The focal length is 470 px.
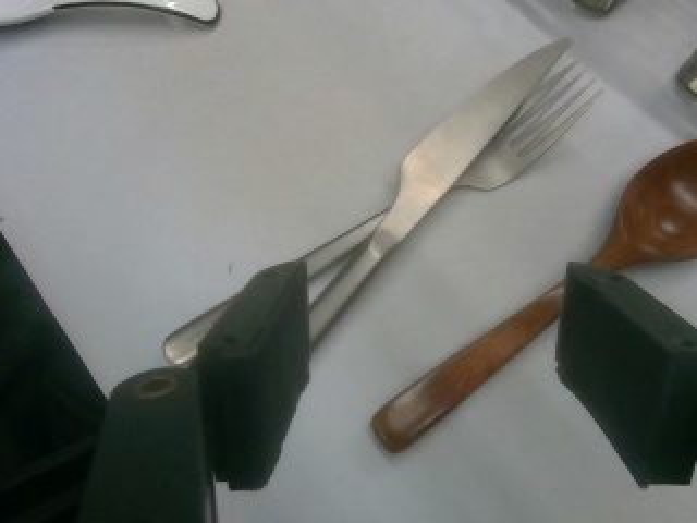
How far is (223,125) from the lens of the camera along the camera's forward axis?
209 millimetres

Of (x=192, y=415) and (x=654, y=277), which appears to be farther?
(x=654, y=277)

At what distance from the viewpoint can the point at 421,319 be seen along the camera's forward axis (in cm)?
17.6

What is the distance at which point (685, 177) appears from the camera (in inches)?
6.74

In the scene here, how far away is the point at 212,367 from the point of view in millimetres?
71

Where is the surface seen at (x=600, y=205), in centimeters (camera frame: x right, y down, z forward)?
(10.4, -2.3, 18.6)

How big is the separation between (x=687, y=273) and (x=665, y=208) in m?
0.029

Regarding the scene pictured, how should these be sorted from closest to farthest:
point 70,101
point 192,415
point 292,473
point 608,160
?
point 192,415, point 292,473, point 608,160, point 70,101

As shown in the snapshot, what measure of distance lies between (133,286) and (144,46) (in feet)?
0.376

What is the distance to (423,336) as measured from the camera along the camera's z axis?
0.173 meters

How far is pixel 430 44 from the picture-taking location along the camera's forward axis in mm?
217

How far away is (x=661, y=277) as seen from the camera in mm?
175

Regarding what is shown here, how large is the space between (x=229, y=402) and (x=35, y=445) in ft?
0.610

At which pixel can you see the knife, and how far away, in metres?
(443, 164), 0.185 metres

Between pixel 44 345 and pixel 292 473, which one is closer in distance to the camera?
pixel 292 473

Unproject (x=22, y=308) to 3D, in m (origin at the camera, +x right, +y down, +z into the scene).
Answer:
(-0.152, 0.022, 0.234)

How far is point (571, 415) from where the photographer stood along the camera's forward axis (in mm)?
161

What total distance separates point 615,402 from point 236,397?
0.207 feet

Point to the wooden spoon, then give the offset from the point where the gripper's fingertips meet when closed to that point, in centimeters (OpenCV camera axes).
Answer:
(680, 208), offset (10.8, -2.9, 5.8)
